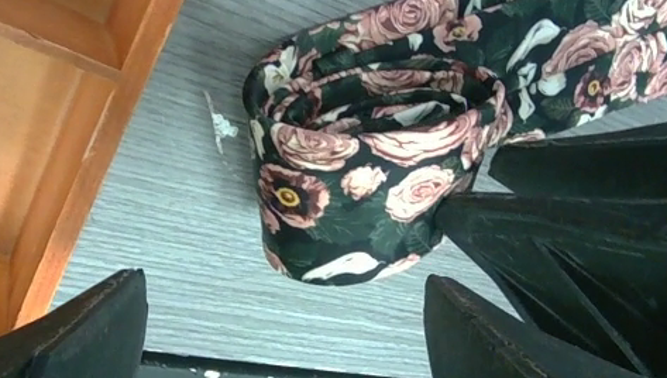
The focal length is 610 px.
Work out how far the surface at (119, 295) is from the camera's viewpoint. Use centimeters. 12.2
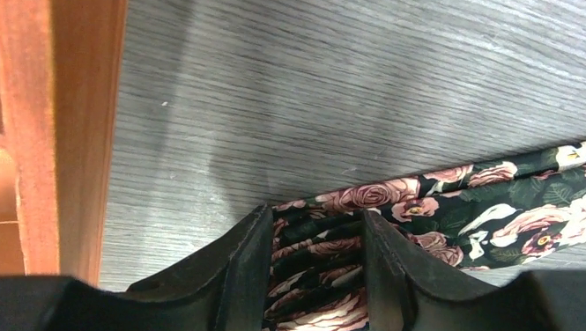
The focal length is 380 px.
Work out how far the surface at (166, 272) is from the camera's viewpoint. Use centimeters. 8.4
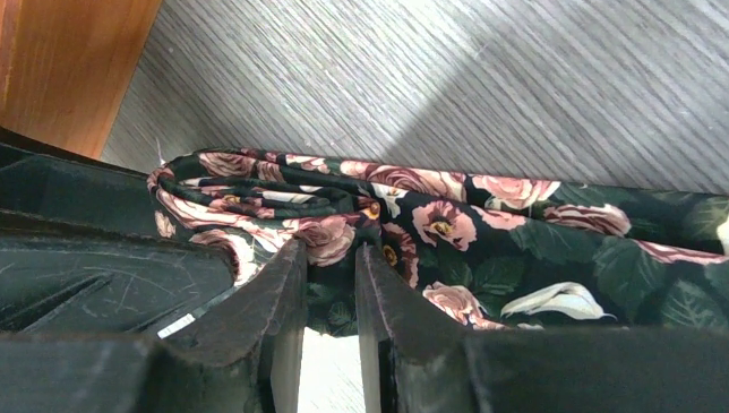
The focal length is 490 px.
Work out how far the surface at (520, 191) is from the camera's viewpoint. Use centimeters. 12.1
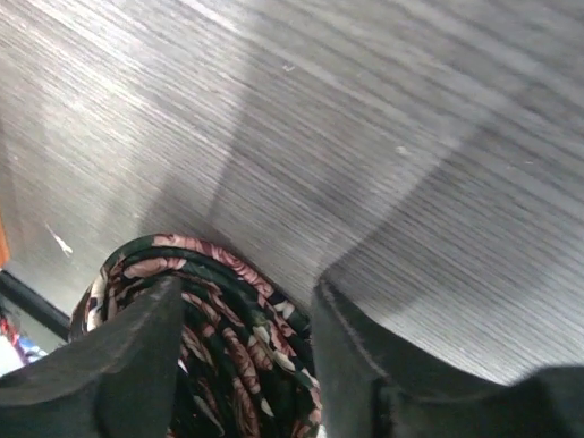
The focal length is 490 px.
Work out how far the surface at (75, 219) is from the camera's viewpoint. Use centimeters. 20.8
